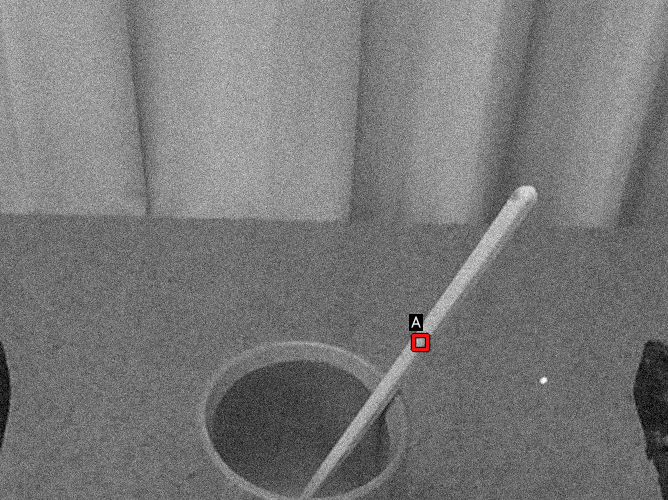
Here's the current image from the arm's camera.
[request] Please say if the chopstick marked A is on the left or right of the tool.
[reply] right
